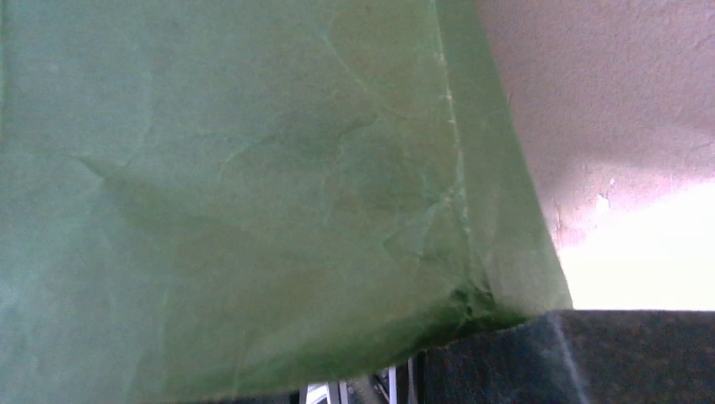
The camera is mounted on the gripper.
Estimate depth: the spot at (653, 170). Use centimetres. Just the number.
13
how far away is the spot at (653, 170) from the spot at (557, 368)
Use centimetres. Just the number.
13
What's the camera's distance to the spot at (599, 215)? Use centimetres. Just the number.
16
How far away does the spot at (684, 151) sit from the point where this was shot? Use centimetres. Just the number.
12
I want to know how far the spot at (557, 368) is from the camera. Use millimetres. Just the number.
35
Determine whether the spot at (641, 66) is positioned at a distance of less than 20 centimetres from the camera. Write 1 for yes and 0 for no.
1
